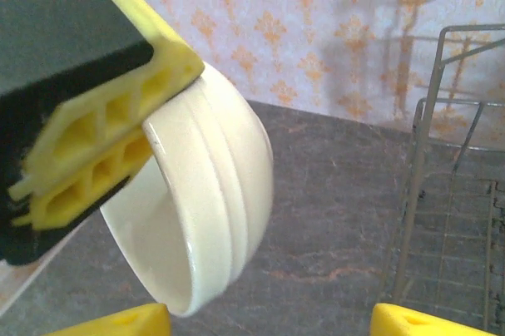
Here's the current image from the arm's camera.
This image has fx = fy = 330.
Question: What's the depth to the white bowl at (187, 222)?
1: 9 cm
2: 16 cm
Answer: 1: 9 cm

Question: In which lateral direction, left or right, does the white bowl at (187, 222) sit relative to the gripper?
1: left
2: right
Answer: 1: left

